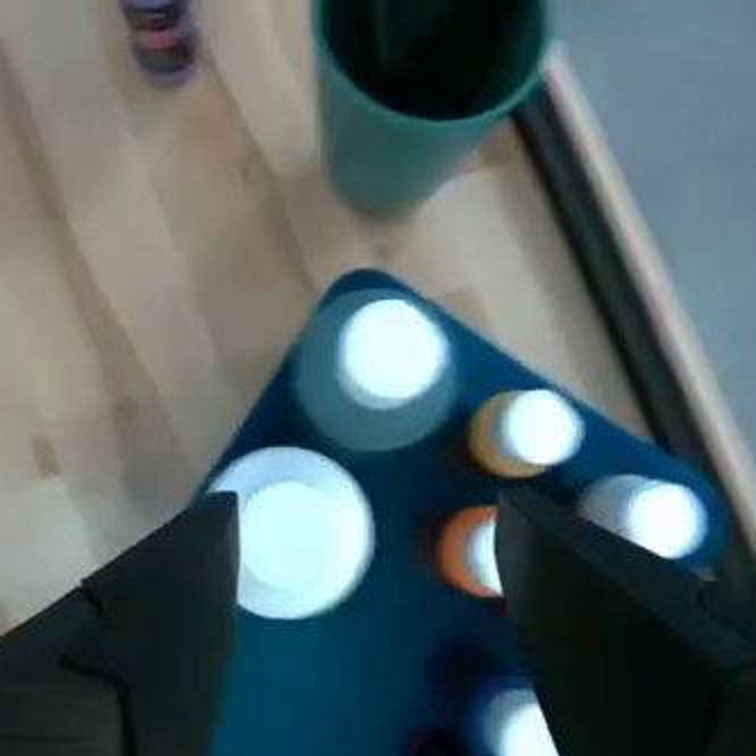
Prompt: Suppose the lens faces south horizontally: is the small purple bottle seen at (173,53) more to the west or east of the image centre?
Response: East.

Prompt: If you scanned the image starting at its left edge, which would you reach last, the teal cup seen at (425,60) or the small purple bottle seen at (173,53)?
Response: The teal cup.

